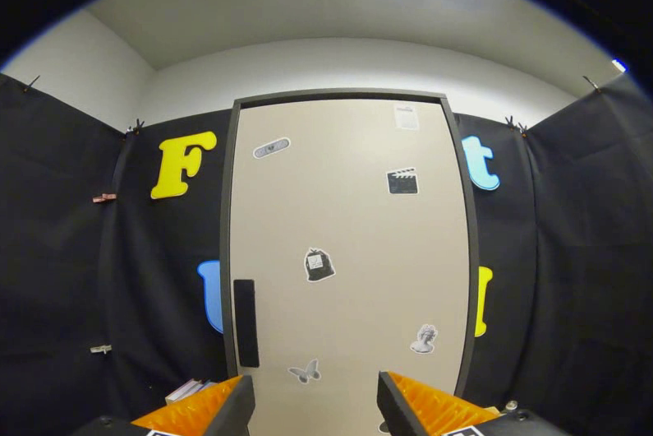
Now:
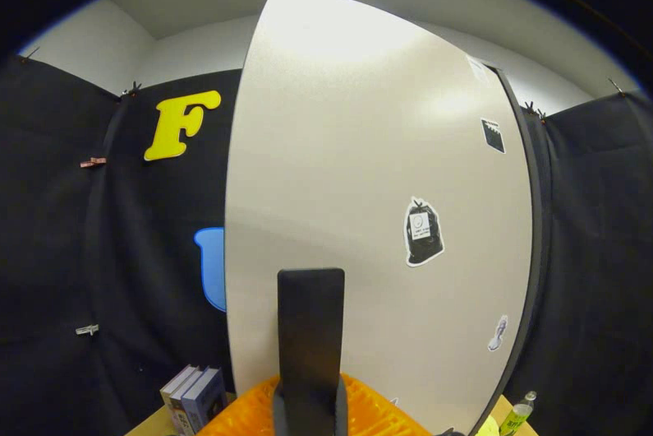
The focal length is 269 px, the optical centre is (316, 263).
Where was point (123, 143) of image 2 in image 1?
[131, 180]
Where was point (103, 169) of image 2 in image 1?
[114, 205]
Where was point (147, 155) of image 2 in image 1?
[153, 194]
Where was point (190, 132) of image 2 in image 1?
[190, 173]
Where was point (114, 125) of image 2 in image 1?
[122, 162]
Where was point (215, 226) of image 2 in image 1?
[215, 259]
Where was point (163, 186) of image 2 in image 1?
[168, 223]
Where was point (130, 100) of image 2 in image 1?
[134, 138]
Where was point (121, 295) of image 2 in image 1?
[133, 318]
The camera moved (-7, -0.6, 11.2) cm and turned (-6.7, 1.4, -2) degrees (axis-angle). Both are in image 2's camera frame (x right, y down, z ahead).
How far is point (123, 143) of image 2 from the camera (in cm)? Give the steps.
Same point in image 1: (131, 180)
Lens distortion: too large to triangulate
Depth ≈ 67.1 cm
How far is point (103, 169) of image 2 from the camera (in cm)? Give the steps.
Same point in image 1: (114, 205)
Lens distortion: too large to triangulate
Depth ≈ 66.3 cm
